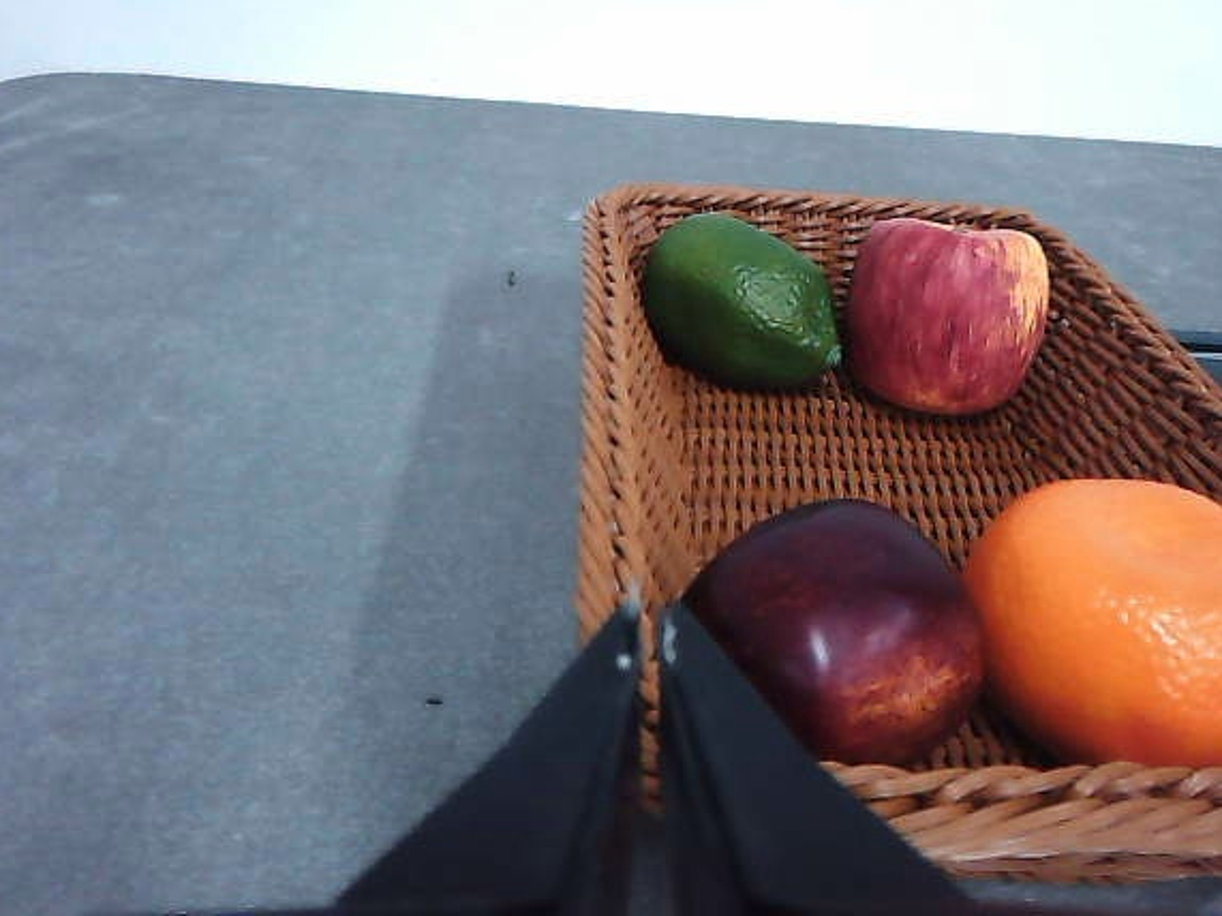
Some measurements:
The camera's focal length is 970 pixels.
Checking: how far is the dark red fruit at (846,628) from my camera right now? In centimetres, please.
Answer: 19.7 cm
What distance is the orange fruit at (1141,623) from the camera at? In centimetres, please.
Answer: 20.6 cm
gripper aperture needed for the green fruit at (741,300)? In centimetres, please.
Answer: 8.0 cm
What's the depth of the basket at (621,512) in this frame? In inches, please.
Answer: 8.8 in
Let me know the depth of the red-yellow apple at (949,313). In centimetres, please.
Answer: 33.0 cm
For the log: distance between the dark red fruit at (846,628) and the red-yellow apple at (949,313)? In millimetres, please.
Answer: 164 mm
